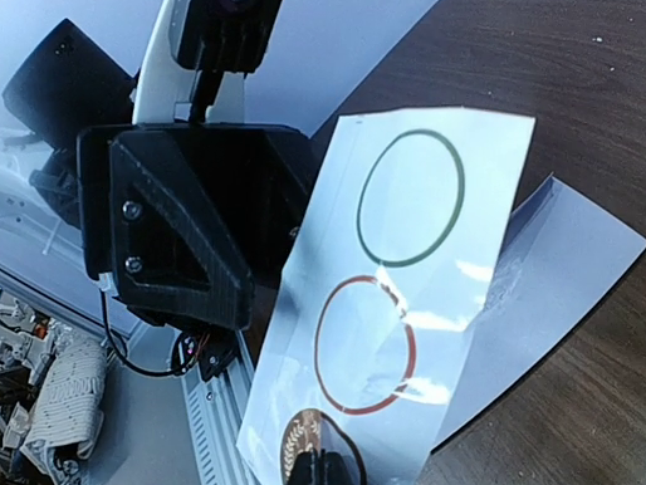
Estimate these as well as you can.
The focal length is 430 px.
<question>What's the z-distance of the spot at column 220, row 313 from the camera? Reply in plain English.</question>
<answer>Its depth is about 0.118 m.</answer>
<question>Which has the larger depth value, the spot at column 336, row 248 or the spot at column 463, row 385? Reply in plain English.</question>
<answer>The spot at column 463, row 385 is further away.</answer>
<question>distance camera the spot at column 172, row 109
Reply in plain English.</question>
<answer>It's roughly 0.171 m from the lens.</answer>
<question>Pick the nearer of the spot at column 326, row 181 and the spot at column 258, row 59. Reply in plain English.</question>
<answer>Going with the spot at column 326, row 181.</answer>
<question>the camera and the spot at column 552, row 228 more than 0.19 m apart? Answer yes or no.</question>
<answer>yes</answer>
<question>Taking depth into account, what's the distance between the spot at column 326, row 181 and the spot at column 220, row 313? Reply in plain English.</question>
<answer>It's about 0.048 m.</answer>
